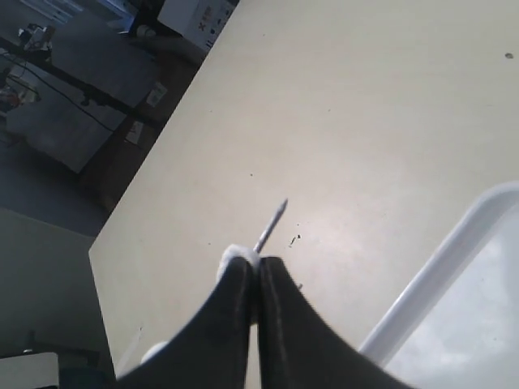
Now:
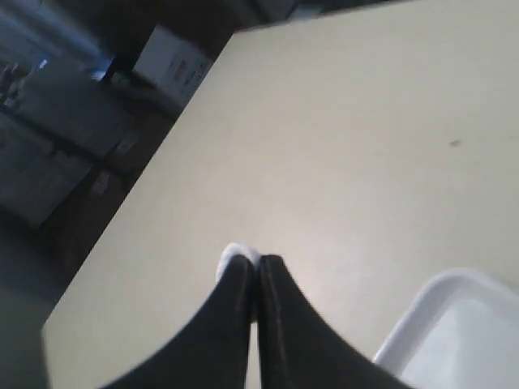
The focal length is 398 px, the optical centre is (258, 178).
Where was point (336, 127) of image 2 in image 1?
[374, 50]
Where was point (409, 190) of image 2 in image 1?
[454, 110]
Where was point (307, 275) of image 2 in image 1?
[338, 203]
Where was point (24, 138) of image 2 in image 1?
[59, 89]
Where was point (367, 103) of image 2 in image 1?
[410, 20]
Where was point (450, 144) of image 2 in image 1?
[505, 55]
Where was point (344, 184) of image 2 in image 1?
[380, 109]
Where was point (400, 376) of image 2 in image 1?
[435, 299]
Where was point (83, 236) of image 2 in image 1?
[119, 185]
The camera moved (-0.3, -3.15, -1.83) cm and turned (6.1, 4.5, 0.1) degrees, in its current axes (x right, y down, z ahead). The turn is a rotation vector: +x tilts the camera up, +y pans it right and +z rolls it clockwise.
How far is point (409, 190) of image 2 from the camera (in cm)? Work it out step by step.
Same point in image 1: (454, 110)
Lens distortion: small
With the camera's turn undone = (454, 110) rotated by (-6.1, -4.5, -0.1) degrees = (414, 154)
Shift in y = 154 - 190 = -36 px
Pixels from centre = 154 - 178 = -24 px
Depth = (focal length · move down - pixels from centre · move ahead) / shift = (398 · (-3.15) - (-24) · (-1.83)) / (-36) = (-1253.7 - 43.92) / (-36) = -1297.62 / (-36) = 36.0 cm
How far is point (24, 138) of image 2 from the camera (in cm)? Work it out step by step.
Same point in image 1: (59, 89)
Lens distortion: small
With the camera's turn undone = (59, 89) rotated by (-6.1, -4.5, -0.1) degrees = (22, 130)
Shift in y = 130 - 138 = -8 px, too small to triangulate
Depth ≈ 168.4 cm
